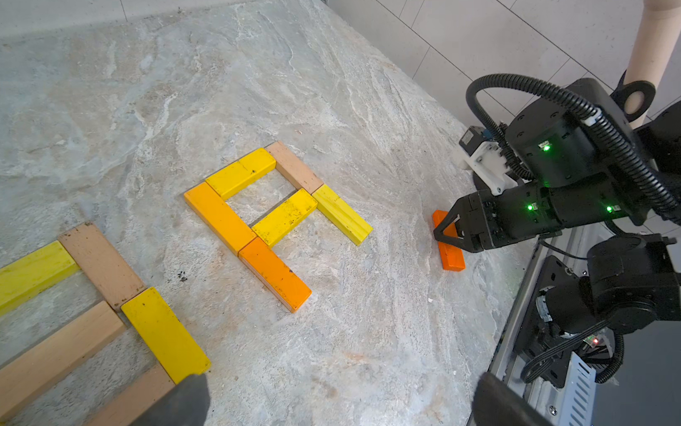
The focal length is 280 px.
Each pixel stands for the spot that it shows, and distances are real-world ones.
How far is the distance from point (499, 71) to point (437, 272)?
45.1 centimetres

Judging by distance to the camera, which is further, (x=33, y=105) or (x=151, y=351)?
(x=33, y=105)

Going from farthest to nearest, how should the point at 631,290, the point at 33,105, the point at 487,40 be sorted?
the point at 487,40 > the point at 33,105 > the point at 631,290

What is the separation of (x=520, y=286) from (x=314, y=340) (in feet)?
1.114

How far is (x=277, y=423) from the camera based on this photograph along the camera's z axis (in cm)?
24.7

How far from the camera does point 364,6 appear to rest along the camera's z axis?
0.687 m

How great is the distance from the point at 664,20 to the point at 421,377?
0.448 m

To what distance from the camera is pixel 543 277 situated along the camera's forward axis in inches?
16.87

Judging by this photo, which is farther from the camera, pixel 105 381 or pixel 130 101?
pixel 130 101

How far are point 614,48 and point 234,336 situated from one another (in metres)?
0.707

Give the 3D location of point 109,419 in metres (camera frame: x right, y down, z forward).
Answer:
(-0.179, 0.150, 0.211)

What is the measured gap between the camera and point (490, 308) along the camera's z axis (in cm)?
38.8

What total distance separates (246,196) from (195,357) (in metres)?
0.179

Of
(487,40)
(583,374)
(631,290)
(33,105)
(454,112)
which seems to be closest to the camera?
(631,290)

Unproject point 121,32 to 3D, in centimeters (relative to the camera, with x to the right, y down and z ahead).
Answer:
(-32.5, -25.1, 42.4)

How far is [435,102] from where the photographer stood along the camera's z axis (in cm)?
61.2

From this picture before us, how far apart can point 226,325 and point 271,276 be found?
0.061 m

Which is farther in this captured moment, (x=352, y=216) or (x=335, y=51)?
(x=335, y=51)

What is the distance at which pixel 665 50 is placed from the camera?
32.7cm

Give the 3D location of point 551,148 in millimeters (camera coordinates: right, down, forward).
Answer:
(169, -48, 226)

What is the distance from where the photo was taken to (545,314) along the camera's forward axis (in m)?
0.389

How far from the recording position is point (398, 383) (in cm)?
29.7

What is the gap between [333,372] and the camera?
0.928 feet
